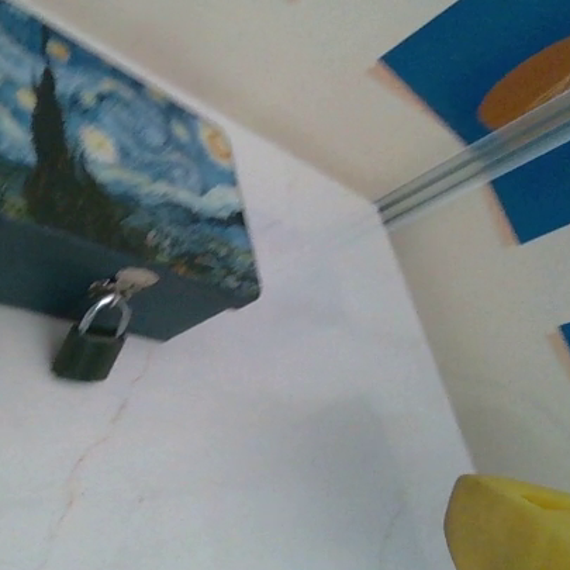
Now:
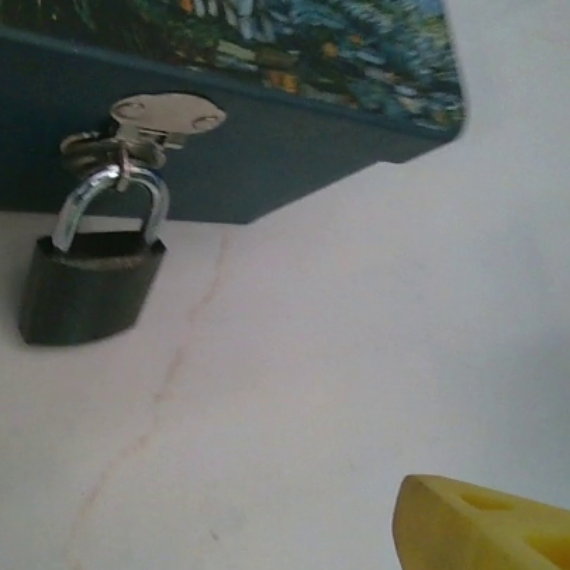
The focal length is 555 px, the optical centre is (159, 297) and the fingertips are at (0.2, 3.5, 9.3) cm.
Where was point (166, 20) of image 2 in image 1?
[139, 246]
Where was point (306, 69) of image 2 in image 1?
[188, 266]
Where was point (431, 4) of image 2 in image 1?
[244, 246]
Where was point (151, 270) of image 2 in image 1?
[118, 348]
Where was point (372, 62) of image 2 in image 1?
[216, 266]
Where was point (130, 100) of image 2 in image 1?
[124, 270]
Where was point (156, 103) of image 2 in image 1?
[133, 271]
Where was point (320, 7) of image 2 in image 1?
[195, 244]
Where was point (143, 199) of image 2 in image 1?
[118, 314]
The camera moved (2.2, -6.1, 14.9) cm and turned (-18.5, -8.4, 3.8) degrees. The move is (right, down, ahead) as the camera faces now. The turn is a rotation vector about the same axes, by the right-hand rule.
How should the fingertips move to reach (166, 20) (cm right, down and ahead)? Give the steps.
In image 1: (139, 246)
Lens distortion: small
Without the rotation = (139, 246) rotated by (18.5, 8.4, -3.8) degrees = (213, 51)
Disparity in x = 213 - 166 = 47 px
Pixels from centre = 213 - 159 = 54 px
Depth = (focal length * move right - pixels from centre * move ahead) / disparity = (555 * 2.2 - 54 * 14.9) / 47 = (1221 - 804.6) / 47 = 416.4 / 47 = 8.9 cm
Right of the camera = (x - centre x) * depth / focal length = (166 - 159) * 8.9 / 555 = 0.1 cm
Down from the camera = (y - centre y) * depth / focal length = (20 - 297) * 8.9 / 555 = -4.4 cm
Offset = (right, down, depth) - fingertips = (0.1, -4.4, 8.9) - (0.2, 3.5, 9.3) = (-0.1, -7.9, -0.4) cm
If I closed now, would that point be between the fingertips? no
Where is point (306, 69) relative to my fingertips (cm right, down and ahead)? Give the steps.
In image 1: (188, 266)
Lens distortion: small
Without the rotation = (188, 266) rotated by (18.5, 8.4, -3.8) degrees = (268, 68)
Disparity in x = 268 - 306 = -38 px
Pixels from centre = 268 - 159 = 109 px
Depth = (focal length * move right - pixels from centre * move ahead) / disparity = (555 * 2.2 - 109 * 14.9) / (-38) = (1221 - 1624.1) / (-38) = -403.1 / (-38) = 10.6 cm
Right of the camera = (x - centre x) * depth / focal length = (306 - 159) * 10.6 / 555 = 2.8 cm
Down from the camera = (y - centre y) * depth / focal length = (69 - 297) * 10.6 / 555 = -4.4 cm
Offset = (right, down, depth) - fingertips = (2.8, -4.4, 10.6) - (0.2, 3.5, 9.3) = (2.6, -7.9, 1.3) cm
If I closed now, would that point be between the fingertips? no
